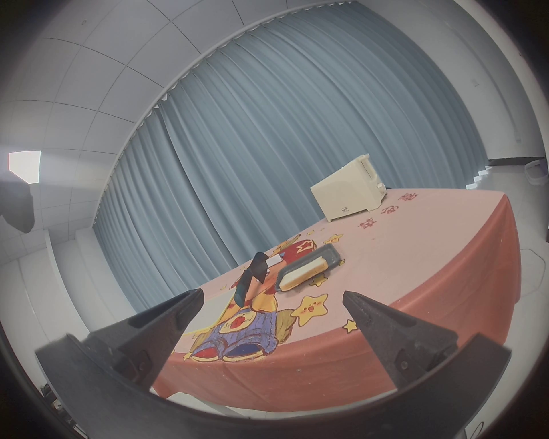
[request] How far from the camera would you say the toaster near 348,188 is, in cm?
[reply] The depth is 42.9 cm.
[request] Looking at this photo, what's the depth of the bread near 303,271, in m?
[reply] Roughly 0.267 m.
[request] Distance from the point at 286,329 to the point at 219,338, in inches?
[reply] 6.4 in
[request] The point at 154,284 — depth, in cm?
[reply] 165.0 cm or so.
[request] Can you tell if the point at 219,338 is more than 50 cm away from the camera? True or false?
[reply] False.
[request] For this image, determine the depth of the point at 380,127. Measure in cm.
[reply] 96.1 cm from the camera.
